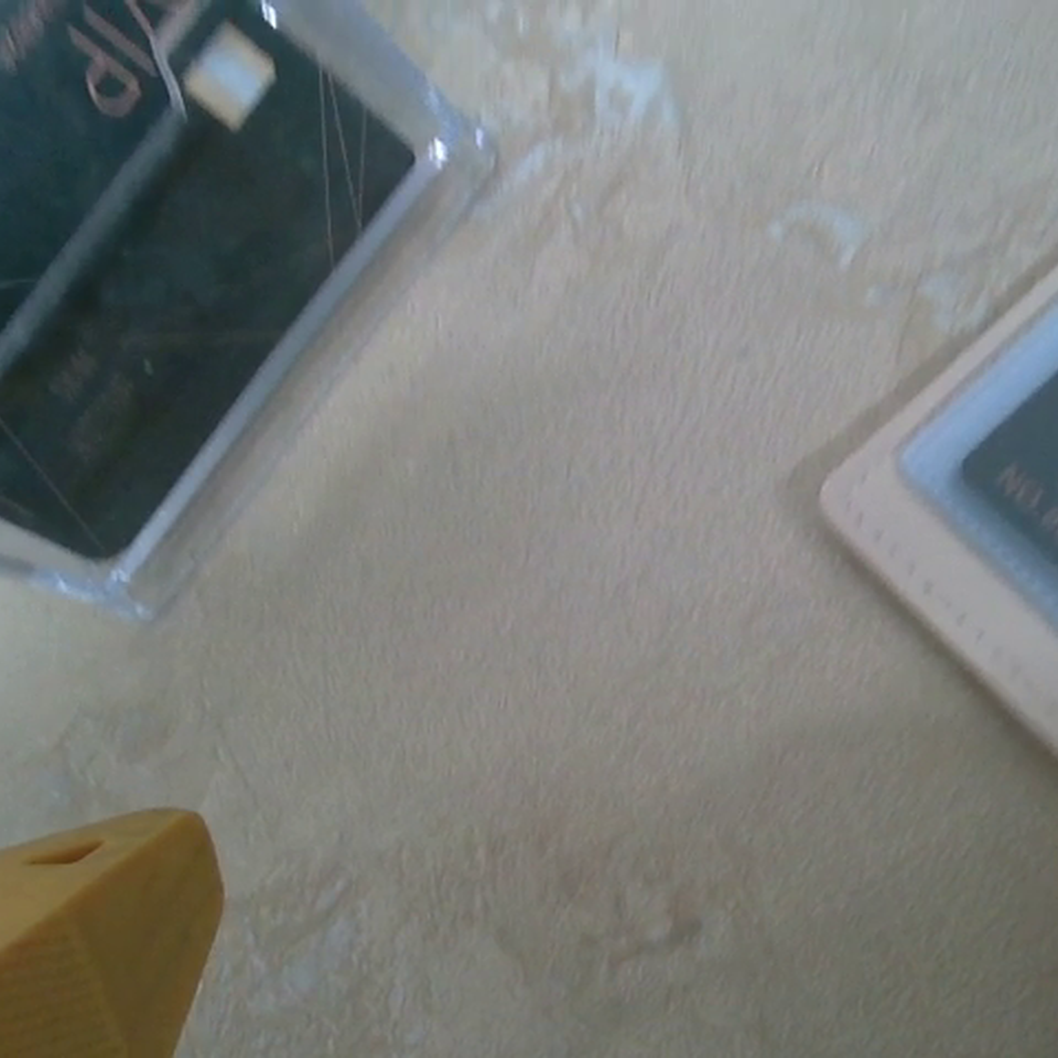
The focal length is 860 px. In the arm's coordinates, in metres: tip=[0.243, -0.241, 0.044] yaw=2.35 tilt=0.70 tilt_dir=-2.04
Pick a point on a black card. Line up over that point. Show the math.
Black card: pixel (225, 247)
Going straight down, the gripper lands at: (687, 805)
Error right in the picture ≈ -0.068 m
Error up in the picture ≈ 0.083 m
Picture right, in the arm's axes = (cos(yaw), sin(yaw)) = (cos(2.35), sin(2.35)) = (-0.703, 0.711)
Picture up, in the arm's axes = (-sin(yaw), cos(yaw)) = (-0.711, -0.703)
Move = error right × picture right + error up × picture up = -0.068 × (-0.703, 0.711) + 0.083 × (-0.711, -0.703) = (-0.011, -0.107) m
Goal = tip + move = (0.243, -0.241) + (-0.011, -0.107) = (0.232, -0.348) m
Length of the move = √((-0.011)² + (-0.107)²) = 0.108 m
Lined up before moving (within 0.02 m)? 0.108 ≥ 0.02, so no
